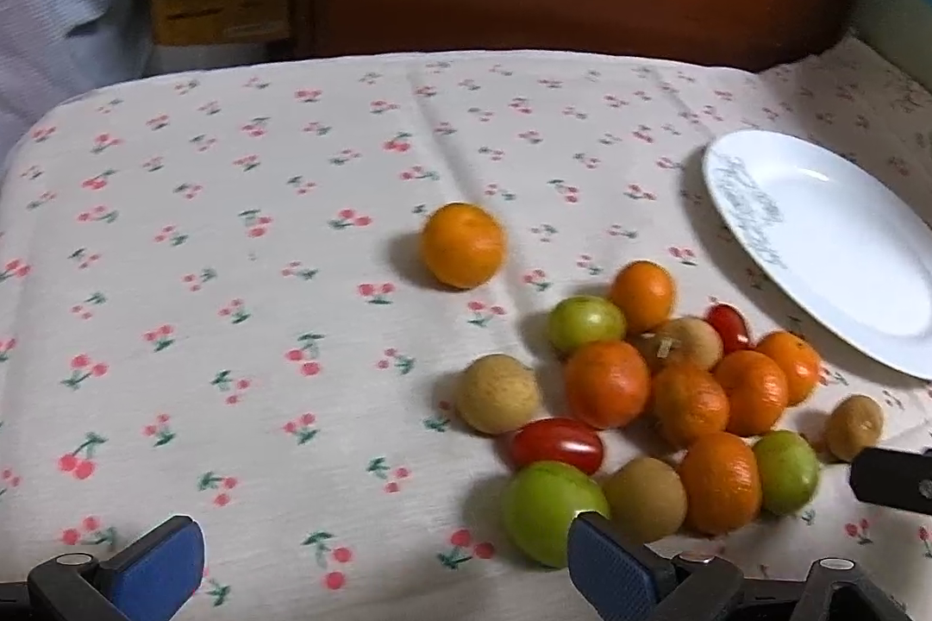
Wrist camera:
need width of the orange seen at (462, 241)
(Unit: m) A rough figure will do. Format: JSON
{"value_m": 0.03}

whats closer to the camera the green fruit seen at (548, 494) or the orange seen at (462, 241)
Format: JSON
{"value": "green fruit"}

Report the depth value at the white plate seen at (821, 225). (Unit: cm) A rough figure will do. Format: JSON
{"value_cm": 32}

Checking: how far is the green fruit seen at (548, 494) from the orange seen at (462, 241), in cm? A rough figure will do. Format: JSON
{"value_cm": 11}

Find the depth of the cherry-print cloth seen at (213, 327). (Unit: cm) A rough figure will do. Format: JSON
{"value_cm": 24}

